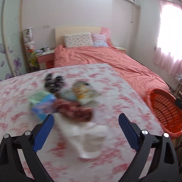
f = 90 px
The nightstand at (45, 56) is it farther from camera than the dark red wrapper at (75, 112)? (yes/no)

yes

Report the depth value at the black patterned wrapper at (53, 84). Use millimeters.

255

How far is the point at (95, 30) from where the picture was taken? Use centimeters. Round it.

187

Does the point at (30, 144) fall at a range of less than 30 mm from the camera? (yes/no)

no

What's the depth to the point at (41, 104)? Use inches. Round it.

7

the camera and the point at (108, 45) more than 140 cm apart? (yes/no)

yes

